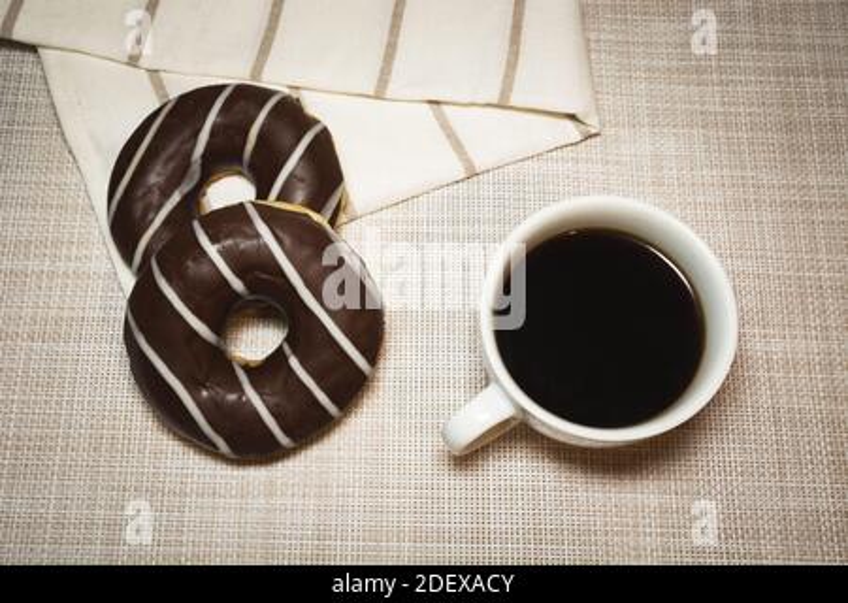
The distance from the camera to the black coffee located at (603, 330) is 39.9 cm.
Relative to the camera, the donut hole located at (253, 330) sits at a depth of 43.6 cm.
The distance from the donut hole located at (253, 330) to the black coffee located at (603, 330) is 13.4 cm.
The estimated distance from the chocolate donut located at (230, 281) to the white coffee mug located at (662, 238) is 15.4 cm.
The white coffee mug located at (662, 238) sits 39.2 cm from the camera.
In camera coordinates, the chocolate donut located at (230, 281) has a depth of 40.8 cm.
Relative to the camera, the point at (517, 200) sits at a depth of 45.7 cm.
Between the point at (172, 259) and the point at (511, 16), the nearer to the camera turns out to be the point at (172, 259).
